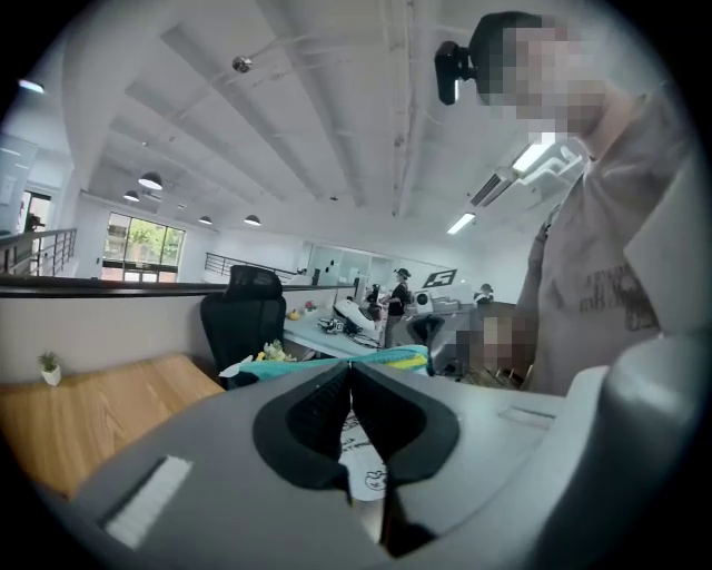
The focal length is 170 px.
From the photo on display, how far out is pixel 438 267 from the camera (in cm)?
484.9

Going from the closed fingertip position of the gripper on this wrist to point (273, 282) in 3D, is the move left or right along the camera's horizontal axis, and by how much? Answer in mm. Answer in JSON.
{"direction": "left", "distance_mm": 455}

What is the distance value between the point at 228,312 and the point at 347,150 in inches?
142.41

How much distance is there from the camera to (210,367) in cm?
66.9

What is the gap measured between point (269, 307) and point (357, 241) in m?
4.747

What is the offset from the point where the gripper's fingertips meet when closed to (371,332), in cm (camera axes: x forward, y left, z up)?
(134.8, -16.6, -39.7)

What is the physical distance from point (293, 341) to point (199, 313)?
661 mm

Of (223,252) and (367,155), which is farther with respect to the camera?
(223,252)

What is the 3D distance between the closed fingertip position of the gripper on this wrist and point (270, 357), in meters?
0.904

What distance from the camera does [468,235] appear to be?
4565 millimetres

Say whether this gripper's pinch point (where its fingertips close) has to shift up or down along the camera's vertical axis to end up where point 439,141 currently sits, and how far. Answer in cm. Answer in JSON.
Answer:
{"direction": "up", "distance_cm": 223.9}

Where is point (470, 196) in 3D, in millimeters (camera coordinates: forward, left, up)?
(3023, -2608, 1883)

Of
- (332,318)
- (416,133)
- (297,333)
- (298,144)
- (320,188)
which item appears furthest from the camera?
(320,188)

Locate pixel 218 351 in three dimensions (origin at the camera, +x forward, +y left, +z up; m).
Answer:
(0.613, 0.600, -0.314)

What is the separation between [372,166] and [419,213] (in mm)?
2189

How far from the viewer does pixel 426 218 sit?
4832 mm

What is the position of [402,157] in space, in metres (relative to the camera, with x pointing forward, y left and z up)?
(2.430, -0.866, 2.129)

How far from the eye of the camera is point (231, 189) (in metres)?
4.419

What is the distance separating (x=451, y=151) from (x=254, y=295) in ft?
10.882

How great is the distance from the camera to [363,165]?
3.279 meters

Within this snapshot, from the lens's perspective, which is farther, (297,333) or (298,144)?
(298,144)

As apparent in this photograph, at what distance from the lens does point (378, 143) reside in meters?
2.482

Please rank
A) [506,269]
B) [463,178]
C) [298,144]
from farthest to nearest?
[506,269], [298,144], [463,178]

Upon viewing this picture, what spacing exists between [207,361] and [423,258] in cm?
535.1

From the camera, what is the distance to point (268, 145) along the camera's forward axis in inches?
109.00

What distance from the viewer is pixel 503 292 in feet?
10.976

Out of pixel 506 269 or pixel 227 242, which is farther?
pixel 227 242
